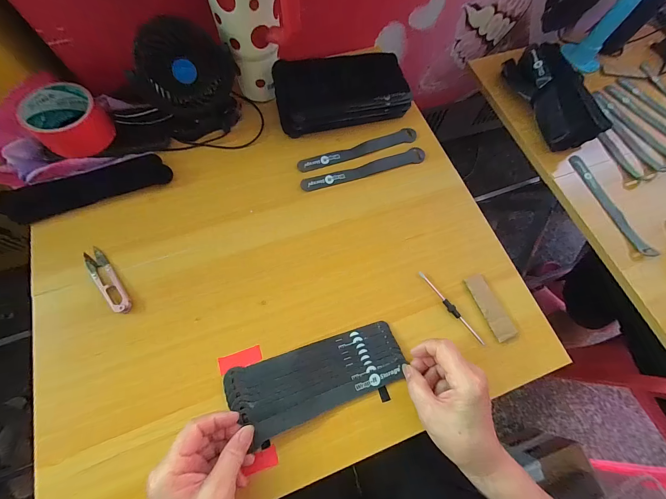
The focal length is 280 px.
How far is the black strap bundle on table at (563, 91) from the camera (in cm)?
50.5
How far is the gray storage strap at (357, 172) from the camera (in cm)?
42.7
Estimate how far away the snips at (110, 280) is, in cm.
34.6
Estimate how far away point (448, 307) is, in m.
0.355
